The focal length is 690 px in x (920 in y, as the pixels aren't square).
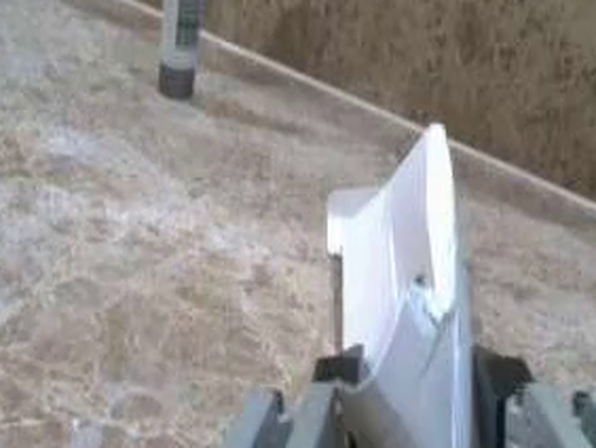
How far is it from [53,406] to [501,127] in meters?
0.31

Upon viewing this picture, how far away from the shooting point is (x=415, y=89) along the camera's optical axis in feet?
1.49

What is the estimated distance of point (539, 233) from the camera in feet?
1.21

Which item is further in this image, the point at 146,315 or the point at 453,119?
the point at 453,119

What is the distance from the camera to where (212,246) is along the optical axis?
300 mm

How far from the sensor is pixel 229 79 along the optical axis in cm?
46.1

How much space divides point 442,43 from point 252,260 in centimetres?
20.5

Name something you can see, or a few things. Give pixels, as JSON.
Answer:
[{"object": "flat white packet", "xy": [411, 294]}]

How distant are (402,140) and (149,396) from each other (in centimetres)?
25.1

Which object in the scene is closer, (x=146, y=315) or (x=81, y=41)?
(x=146, y=315)

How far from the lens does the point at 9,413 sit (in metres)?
0.21

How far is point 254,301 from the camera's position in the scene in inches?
10.80

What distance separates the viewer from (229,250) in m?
0.30

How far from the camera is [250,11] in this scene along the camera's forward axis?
502mm

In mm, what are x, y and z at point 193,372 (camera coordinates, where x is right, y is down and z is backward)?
(-34, 36, -237)

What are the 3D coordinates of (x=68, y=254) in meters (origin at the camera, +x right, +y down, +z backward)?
(-0.086, 0.008, -0.277)

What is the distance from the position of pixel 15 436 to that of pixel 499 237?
241 mm
